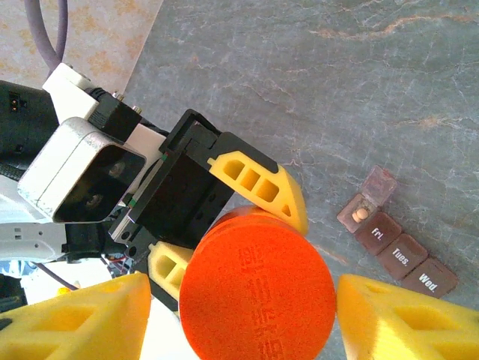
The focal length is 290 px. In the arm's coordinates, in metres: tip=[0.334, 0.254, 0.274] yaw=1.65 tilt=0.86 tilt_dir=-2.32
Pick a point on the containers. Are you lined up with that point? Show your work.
Containers: pixel (397, 248)
Going straight down, the gripper lands at: (243, 287)
Error right in the image ≈ 0.001 m
Error up in the image ≈ -0.006 m, ignoring height (the point only appears above the landing spot because of the viewpoint)
Image right, in the arm's axes = (cos(yaw), sin(yaw)) = (cos(1.65), sin(1.65)) = (-0.079, 0.997)
Image up, in the arm's axes = (-sin(yaw), cos(yaw)) = (-0.997, -0.079)
Move = error right × image right + error up × image up = 0.001 × (-0.079, 0.997) + (-0.006) × (-0.997, -0.079) = (0.006, 0.001) m
Goal = tip + move = (0.334, 0.254) + (0.006, 0.001) = (0.340, 0.255) m
Length of the move = √(0.006² + 0.001²) = 0.006 m
Lined up (within 0.02 m)? 0.006 < 0.02, so yes
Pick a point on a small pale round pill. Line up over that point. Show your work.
Small pale round pill: pixel (363, 213)
Going straight down, the gripper lands at: (243, 287)
Error right in the image ≈ -0.031 m, ignoring height (the point only appears right of the landing spot because of the viewpoint)
Error up in the image ≈ 0.028 m
Image right, in the arm's axes = (cos(yaw), sin(yaw)) = (cos(1.65), sin(1.65)) = (-0.079, 0.997)
Image up, in the arm's axes = (-sin(yaw), cos(yaw)) = (-0.997, -0.079)
Move = error right × image right + error up × image up = -0.031 × (-0.079, 0.997) + 0.028 × (-0.997, -0.079) = (-0.025, -0.033) m
Goal = tip + move = (0.334, 0.254) + (-0.025, -0.033) = (0.309, 0.221) m
Length of the move = √((-0.025)² + (-0.033)²) = 0.041 m
Already lined up (within 0.02 m)? 0.041 ≥ 0.02, so no
